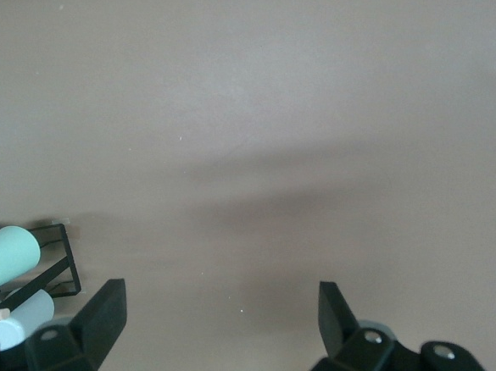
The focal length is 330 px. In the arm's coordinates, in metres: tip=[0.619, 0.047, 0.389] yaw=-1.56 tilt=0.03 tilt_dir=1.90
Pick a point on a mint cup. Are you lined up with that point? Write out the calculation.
Mint cup: pixel (8, 257)
Spot straight below the gripper: (246, 175)
Offset right in the picture ≈ -0.325 m
Offset up in the picture ≈ -0.093 m
Picture right, in the arm's axes = (cos(yaw), sin(yaw)) = (cos(-1.56), sin(-1.56)) = (0.011, -1.000)
Picture up, in the arm's axes = (-sin(yaw), cos(yaw)) = (1.000, 0.011)
Move = offset right × picture right + offset up × picture up = -0.325 × (0.011, -1.000) + (-0.093) × (1.000, 0.011) = (-0.097, 0.324) m
Goal = tip + move = (0.619, 0.047) + (-0.097, 0.324) = (0.522, 0.371) m
Length of the move = √((-0.097)² + 0.324²) = 0.338 m
Lined up (within 0.02 m)? 0.338 ≥ 0.02, so no
